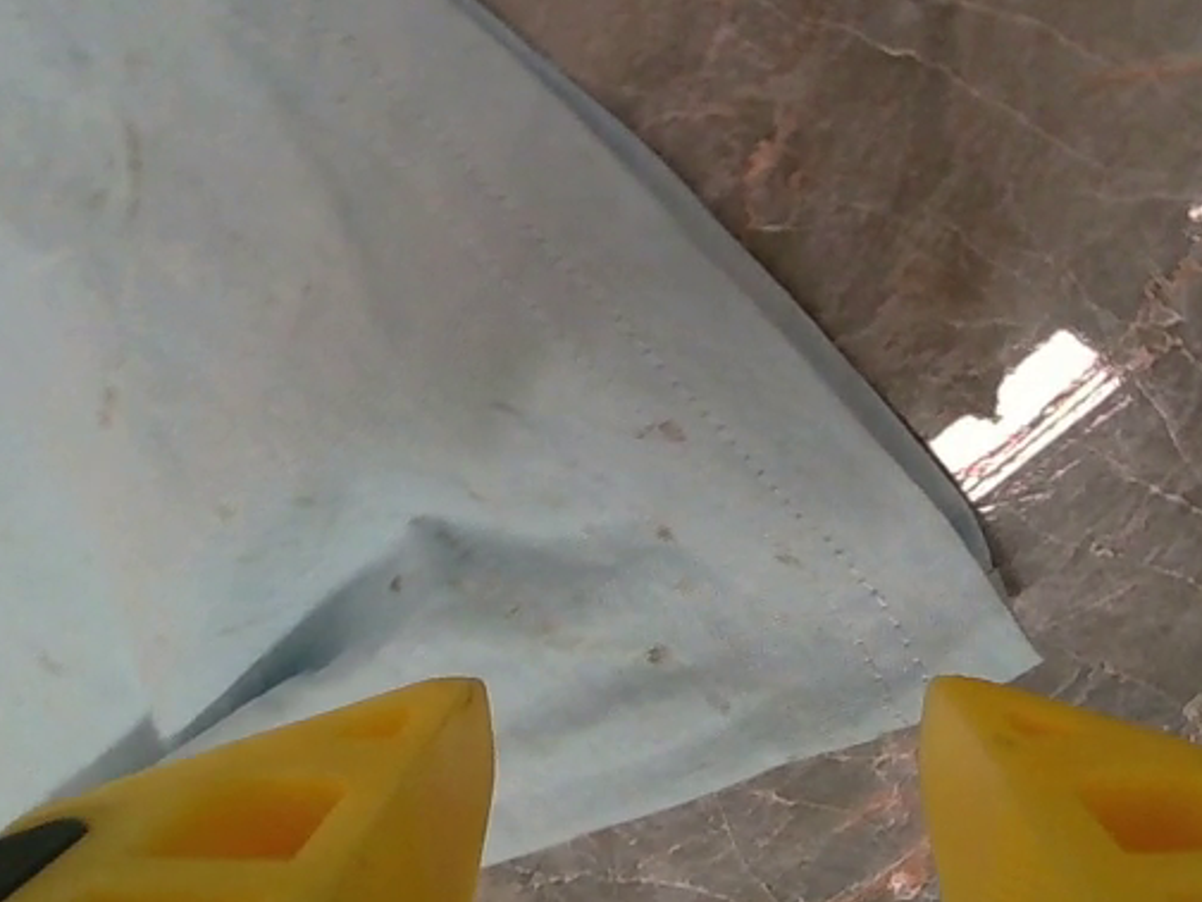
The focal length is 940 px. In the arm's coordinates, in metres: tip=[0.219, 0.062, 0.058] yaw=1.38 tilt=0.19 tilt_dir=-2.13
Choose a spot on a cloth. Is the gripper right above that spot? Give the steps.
Cloth: at (354, 378)
Where the gripper would land: (756, 503)
Gap right in the picture ≈ -0.059 m
Gap up in the picture ≈ 0.016 m
Picture right, in the arm's axes = (cos(yaw), sin(yaw)) = (cos(1.38), sin(1.38)) = (0.190, 0.982)
Picture up, in the arm's axes = (-sin(yaw), cos(yaw)) = (-0.982, 0.190)
Move = gap right × picture right + gap up × picture up = -0.059 × (0.190, 0.982) + 0.016 × (-0.982, 0.190) = (-0.027, -0.055) m
Goal = tip + move = (0.219, 0.062) + (-0.027, -0.055) = (0.192, 0.007) m
Length of the move = √((-0.027)² + (-0.055)²) = 0.061 m
Lined up (within 0.02 m)? 0.061 ≥ 0.02, so no
